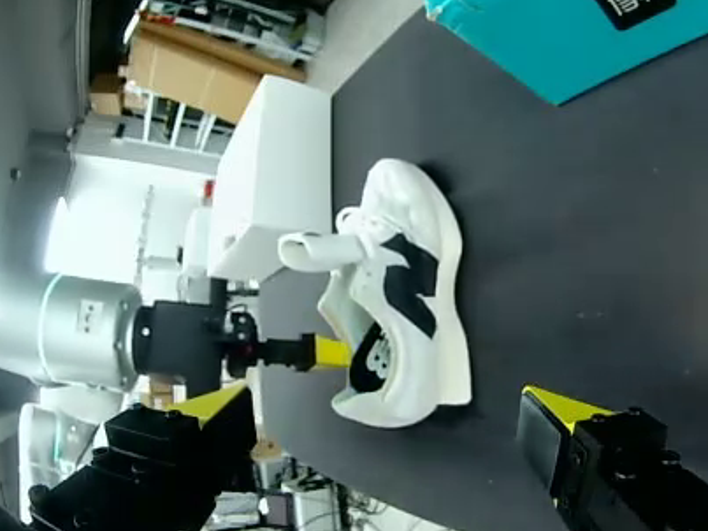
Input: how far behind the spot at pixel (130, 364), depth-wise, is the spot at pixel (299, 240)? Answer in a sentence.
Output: Compared with the spot at pixel (130, 364), the spot at pixel (299, 240) is farther from the lens by 7 centimetres.
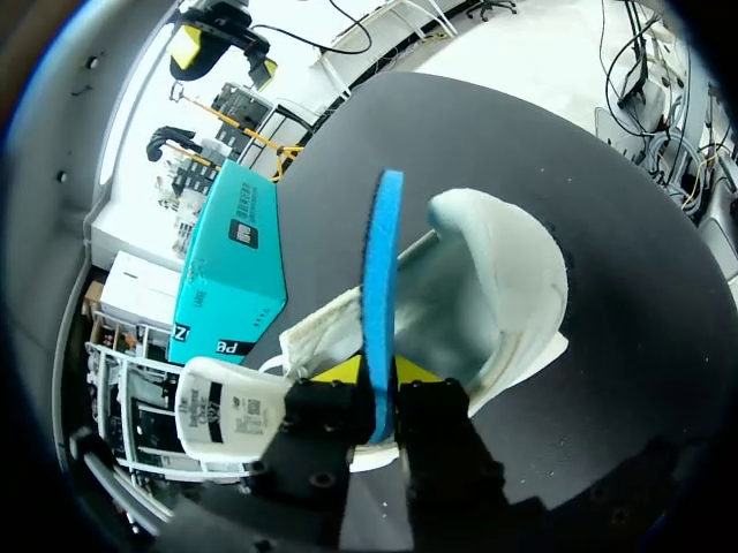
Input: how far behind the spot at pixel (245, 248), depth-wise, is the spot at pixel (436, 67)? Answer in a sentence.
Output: Compared with the spot at pixel (245, 248), the spot at pixel (436, 67) is farther from the lens by 121 centimetres.
